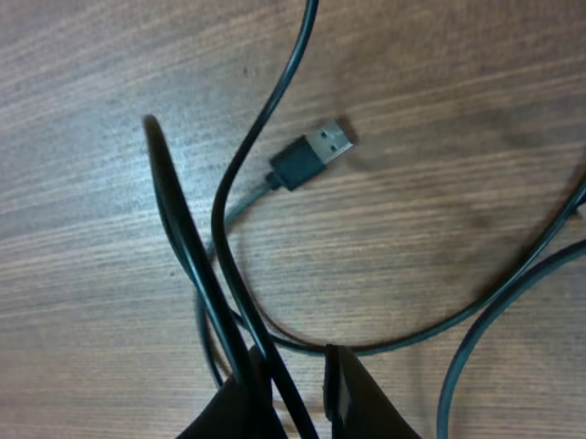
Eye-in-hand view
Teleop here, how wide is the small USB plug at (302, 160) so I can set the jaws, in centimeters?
It's about 1.6 centimeters across.
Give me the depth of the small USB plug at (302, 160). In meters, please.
Close to 0.154 meters.
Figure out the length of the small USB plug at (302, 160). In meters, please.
Roughly 0.036 meters.
